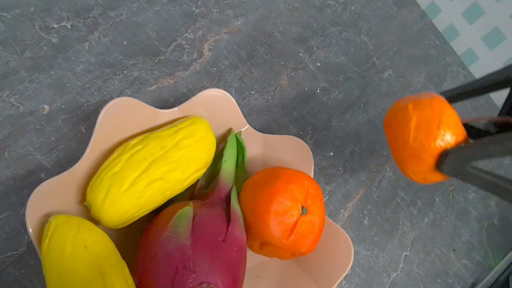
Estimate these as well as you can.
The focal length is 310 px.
Claim one: the orange located at [280, 197] sits left of the dragon fruit located at [188, 273]. Claim two: the orange located at [280, 197] sits right of the dragon fruit located at [188, 273]. Which claim is false, the first claim or the second claim? the first claim
If you read the image row by row starting at the top edge, which of the dragon fruit located at [188, 273] or the orange located at [280, 197] comes up first? the orange
